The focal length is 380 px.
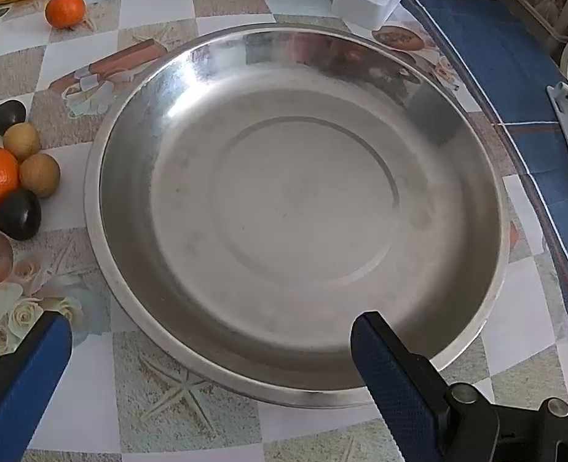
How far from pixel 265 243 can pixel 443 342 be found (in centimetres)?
10.6

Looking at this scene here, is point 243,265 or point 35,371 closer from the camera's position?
point 35,371

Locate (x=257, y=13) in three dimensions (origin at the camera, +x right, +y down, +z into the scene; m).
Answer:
(-0.016, -0.189, 0.291)

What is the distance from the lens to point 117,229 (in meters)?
0.169

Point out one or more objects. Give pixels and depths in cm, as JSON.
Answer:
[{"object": "steel dish", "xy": [296, 190], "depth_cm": 22.0}]

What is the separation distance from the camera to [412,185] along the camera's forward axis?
23.1cm

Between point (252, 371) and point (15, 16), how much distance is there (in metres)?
0.393

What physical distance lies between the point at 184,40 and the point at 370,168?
0.175 metres

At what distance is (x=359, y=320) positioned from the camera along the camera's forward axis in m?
0.111

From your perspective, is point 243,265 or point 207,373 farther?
point 243,265

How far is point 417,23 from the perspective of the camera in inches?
12.76

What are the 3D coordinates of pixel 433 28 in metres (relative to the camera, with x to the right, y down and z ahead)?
(0.163, -0.199, 0.325)

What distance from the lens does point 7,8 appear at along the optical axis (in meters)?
0.274

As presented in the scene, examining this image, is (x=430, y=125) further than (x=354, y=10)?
No

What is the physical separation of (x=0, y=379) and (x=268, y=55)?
245mm

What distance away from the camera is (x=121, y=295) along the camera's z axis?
14.7 cm

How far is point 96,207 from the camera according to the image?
0.533 ft

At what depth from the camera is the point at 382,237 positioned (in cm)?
21.4
